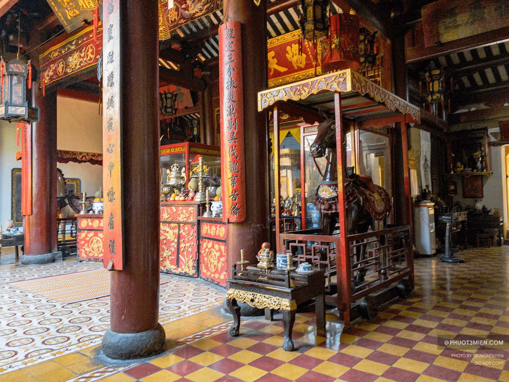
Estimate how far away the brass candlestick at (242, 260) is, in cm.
307.4
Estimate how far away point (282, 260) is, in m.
2.984
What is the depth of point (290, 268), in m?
2.703
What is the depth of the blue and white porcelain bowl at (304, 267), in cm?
294.9
